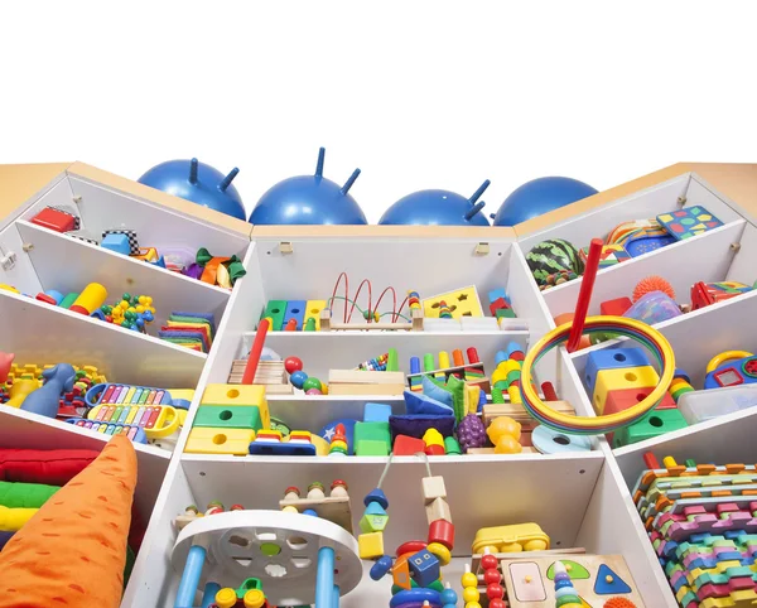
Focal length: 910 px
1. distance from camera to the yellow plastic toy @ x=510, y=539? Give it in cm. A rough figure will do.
~189 centimetres
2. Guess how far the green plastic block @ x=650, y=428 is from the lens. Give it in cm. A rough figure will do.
~195 centimetres
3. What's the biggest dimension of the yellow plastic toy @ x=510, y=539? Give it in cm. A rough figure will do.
~15 centimetres
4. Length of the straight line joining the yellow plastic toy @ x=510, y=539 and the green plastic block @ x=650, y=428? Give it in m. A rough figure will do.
~0.38 metres
